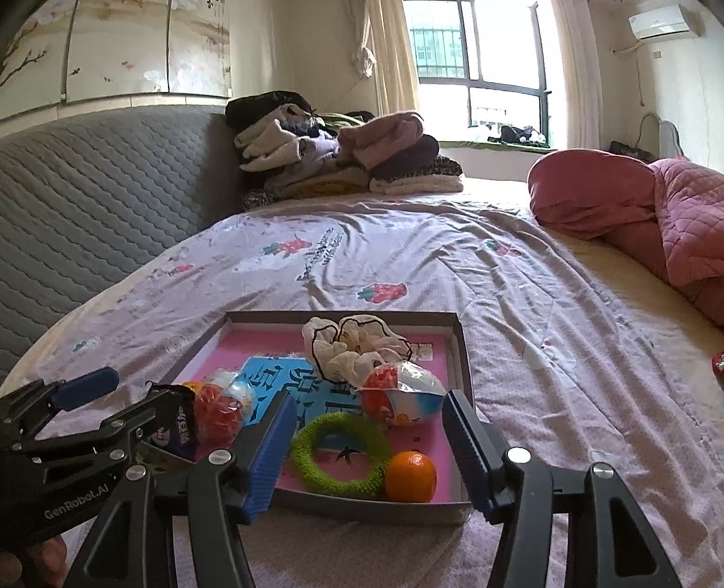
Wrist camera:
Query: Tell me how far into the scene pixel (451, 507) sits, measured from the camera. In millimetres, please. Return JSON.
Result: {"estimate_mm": 139}
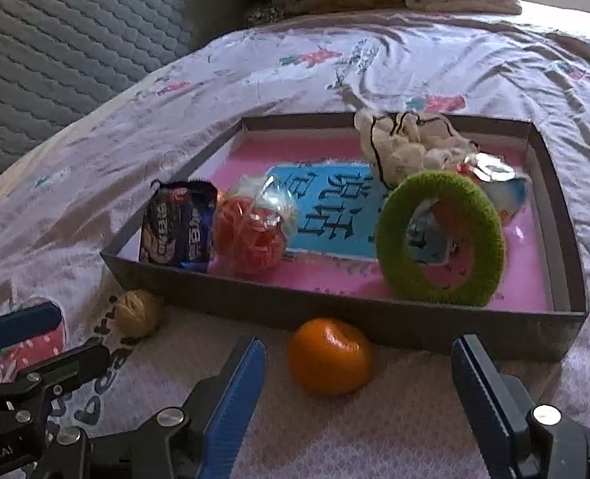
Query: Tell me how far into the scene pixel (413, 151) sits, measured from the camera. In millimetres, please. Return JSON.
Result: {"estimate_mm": 237}
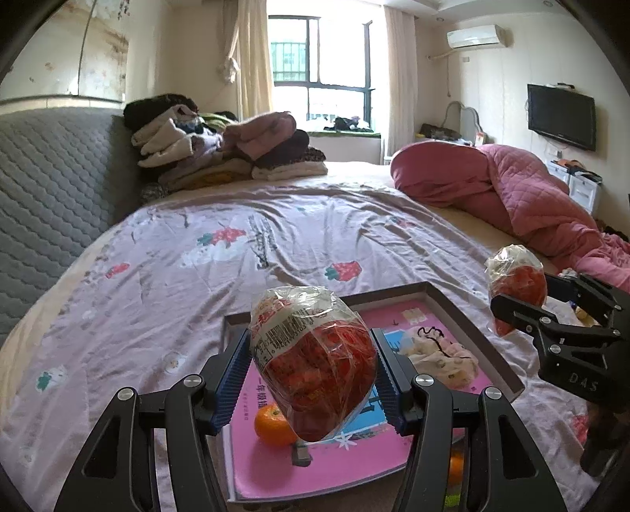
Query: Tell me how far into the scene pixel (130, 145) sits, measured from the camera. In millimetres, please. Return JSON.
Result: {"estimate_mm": 876}
